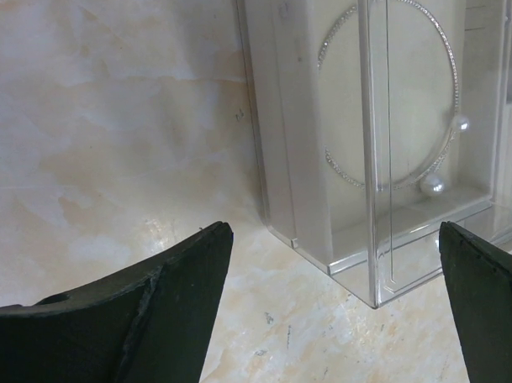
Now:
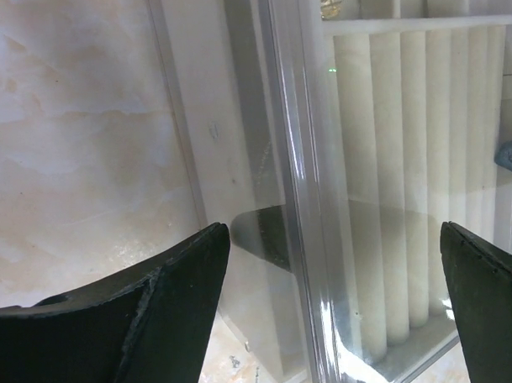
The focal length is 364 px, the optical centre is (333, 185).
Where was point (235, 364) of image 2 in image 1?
[270, 320]
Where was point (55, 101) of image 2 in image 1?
[119, 65]
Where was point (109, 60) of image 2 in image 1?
[165, 30]
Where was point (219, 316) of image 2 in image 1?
[256, 273]
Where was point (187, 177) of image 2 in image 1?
[230, 141]
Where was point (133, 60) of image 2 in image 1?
[185, 30]
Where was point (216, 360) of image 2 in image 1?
[253, 315]
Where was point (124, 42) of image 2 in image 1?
[178, 13]
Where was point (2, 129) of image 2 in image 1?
[77, 90]
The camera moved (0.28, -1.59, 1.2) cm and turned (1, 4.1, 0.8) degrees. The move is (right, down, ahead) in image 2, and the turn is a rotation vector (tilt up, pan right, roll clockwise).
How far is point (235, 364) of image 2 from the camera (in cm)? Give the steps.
In image 1: (270, 320)
Lens distortion: small
Corrected for the turn = (270, 320) rotated by (-1, -4.1, -0.8) degrees = (244, 330)
Shift in y = 330 - 364 = -34 px
Pixels from centre = 330 - 185 = 145 px
Depth = (focal length * move down - pixels from centre * move ahead) / shift = (364 * (-1.59) - 145 * 1.2) / (-34) = (-578.76 - 174) / (-34) = -752.76 / (-34) = 22.1 cm
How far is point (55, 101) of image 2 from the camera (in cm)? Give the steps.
In image 1: (119, 65)
Lens distortion: too large to triangulate
Depth by eye ~ 14.4 cm
